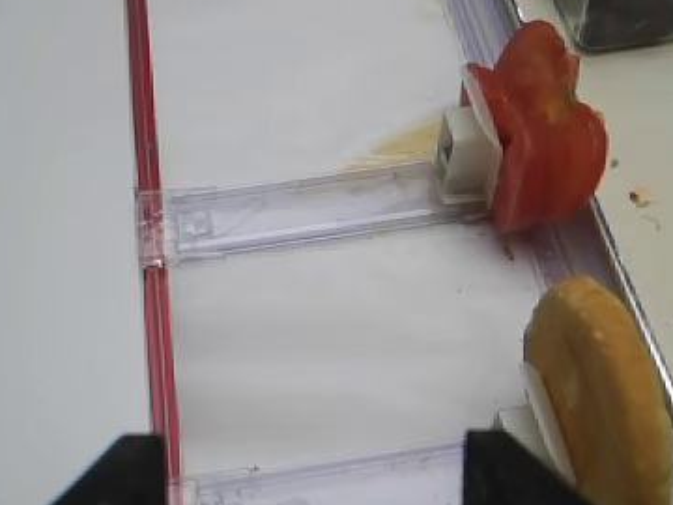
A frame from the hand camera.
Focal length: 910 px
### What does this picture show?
It shows a white surface with clear plastic strips and a red line, plus a red tomato-like piece and a tan bun-like piece each attached to a white block.

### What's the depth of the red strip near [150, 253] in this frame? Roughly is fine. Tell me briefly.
The red strip near [150, 253] is at a depth of 40 centimetres.

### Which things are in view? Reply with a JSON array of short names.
["red tomato-like piece", "tan bun-like piece", "white blocks", "clear plastic strips", "red strip", "dark gripper tips"]

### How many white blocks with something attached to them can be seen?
Two white blocks can be seen.

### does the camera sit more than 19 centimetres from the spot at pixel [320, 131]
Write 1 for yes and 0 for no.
1

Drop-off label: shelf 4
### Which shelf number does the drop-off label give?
Shelf 4

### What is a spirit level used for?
It is used to check whether a surface is level or upright.

